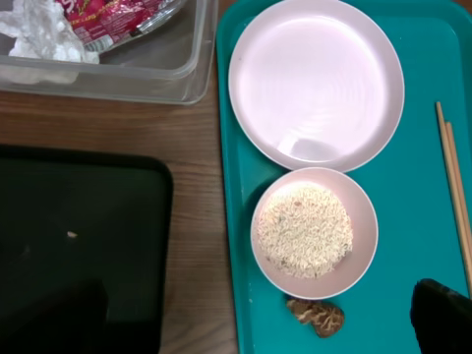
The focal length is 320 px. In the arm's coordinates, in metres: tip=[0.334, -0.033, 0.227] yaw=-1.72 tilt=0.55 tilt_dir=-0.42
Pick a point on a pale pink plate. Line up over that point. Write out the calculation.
Pale pink plate: at (317, 78)
Spot straight below the gripper: (221, 226)
Offset right in the picture ≈ 0.099 m
Offset up in the picture ≈ 0.160 m
Picture right, in the arm's axes = (cos(yaw), sin(yaw)) = (cos(-1.72), sin(-1.72)) = (-0.149, -0.989)
Picture up, in the arm's axes = (-sin(yaw), cos(yaw)) = (0.989, -0.149)
Move = offset right * picture right + offset up * picture up = 0.099 * (-0.149, -0.989) + 0.160 * (0.989, -0.149) = (0.143, -0.122) m
New position = tip + move = (0.334, -0.033) + (0.143, -0.122) = (0.477, -0.155) m
Length of the move = sqrt(0.143^2 + (-0.122)^2) = 0.188 m
Lined up to begin with (within 0.02 m)? 0.188 >= 0.02, so no
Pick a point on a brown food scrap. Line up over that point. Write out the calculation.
Brown food scrap: at (315, 313)
Spot straight below the gripper: (221, 226)
Offset right in the picture ≈ 0.089 m
Offset up in the picture ≈ -0.080 m
Picture right, in the arm's axes = (cos(yaw), sin(yaw)) = (cos(-1.72), sin(-1.72)) = (-0.149, -0.989)
Picture up, in the arm's axes = (-sin(yaw), cos(yaw)) = (0.989, -0.149)
Move = offset right * picture right + offset up * picture up = 0.089 * (-0.149, -0.989) + (-0.080) * (0.989, -0.149) = (-0.092, -0.076) m
New position = tip + move = (0.334, -0.033) + (-0.092, -0.076) = (0.242, -0.109) m
Length of the move = sqrt((-0.092)^2 + (-0.076)^2) = 0.119 m
Lined up to begin with (within 0.02 m)? 0.119 >= 0.02, so no
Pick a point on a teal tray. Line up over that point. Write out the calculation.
Teal tray: at (431, 29)
Spot straight below the gripper: (221, 226)
Offset right in the picture ≈ 0.242 m
Offset up in the picture ≈ 0.232 m
Picture right, in the arm's axes = (cos(yaw), sin(yaw)) = (cos(-1.72), sin(-1.72)) = (-0.149, -0.989)
Picture up, in the arm's axes = (-sin(yaw), cos(yaw)) = (0.989, -0.149)
Move = offset right * picture right + offset up * picture up = 0.242 * (-0.149, -0.989) + 0.232 * (0.989, -0.149) = (0.193, -0.274) m
New position = tip + move = (0.334, -0.033) + (0.193, -0.274) = (0.527, -0.307) m
Length of the move = sqrt(0.193^2 + (-0.274)^2) = 0.335 m
Lined up to begin with (within 0.02 m)? 0.335 >= 0.02, so no
